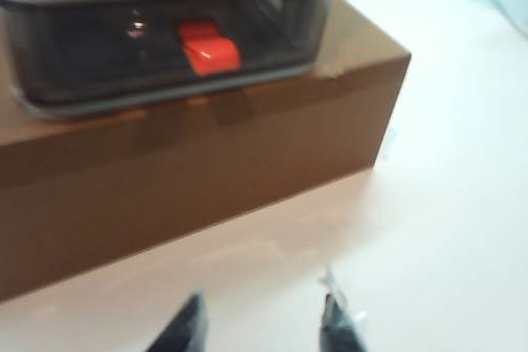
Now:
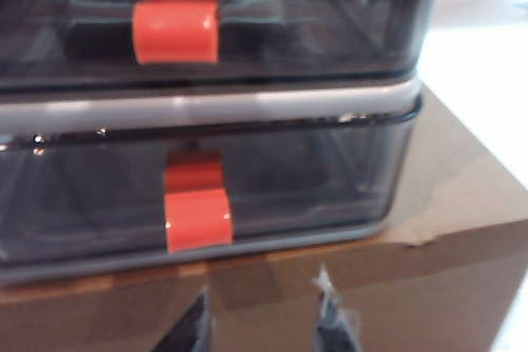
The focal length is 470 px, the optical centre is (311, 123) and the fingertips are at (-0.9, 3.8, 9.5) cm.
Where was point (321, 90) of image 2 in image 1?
out of view
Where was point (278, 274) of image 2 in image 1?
[251, 101]
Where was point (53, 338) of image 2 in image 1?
[106, 156]
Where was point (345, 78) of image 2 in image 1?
out of view
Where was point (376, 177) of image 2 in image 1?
[308, 31]
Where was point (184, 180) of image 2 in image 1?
[194, 33]
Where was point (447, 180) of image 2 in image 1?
[346, 39]
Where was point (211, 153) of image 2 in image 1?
[205, 17]
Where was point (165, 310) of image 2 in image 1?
[182, 130]
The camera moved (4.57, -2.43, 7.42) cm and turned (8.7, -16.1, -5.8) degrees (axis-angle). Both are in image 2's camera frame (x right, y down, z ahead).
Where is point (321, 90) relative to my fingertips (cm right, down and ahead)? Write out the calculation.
In image 1: out of view, so can't triangulate
Depth ≈ 13.3 cm
Right of the camera = (x - centre x) × depth / focal length = (321 - 311) × 13.3 / 470 = 0.3 cm
Down from the camera = (y - centre y) × depth / focal length = (90 - 123) × 13.3 / 470 = -0.9 cm
From the fingertips = (right, down, depth) - fingertips = (0.3, -0.9, 13.3) - (-0.9, 3.8, 9.5) = (1.2, -4.7, 3.8) cm
Between the fingers? no
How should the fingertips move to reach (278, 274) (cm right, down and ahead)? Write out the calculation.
In image 1: (251, 101)
Lens distortion: small
Without the rotation = (251, 101) rotated by (-8.7, 16.1, 5.8) degrees = (383, 174)
Shift in x = 383 - 278 = 105 px
Pixels from centre = 383 - 311 = 72 px
Depth = (focal length × move right - pixels from centre × move ahead) / shift = (470 × 4.57 - 72 × 7.42) / 105 = (2147.9 - 534.24) / 105 = 1613.66 / 105 = 15.4 cm
Right of the camera = (x - centre x) × depth / focal length = (278 - 311) × 15.4 / 470 = -1.1 cm
Down from the camera = (y - centre y) × depth / focal length = (274 - 123) × 15.4 / 470 = 4.9 cm
From the fingertips = (right, down, depth) - fingertips = (-1.1, 4.9, 15.4) - (-0.9, 3.8, 9.5) = (-0.2, 1.1, 5.9) cm
Between the fingers? no
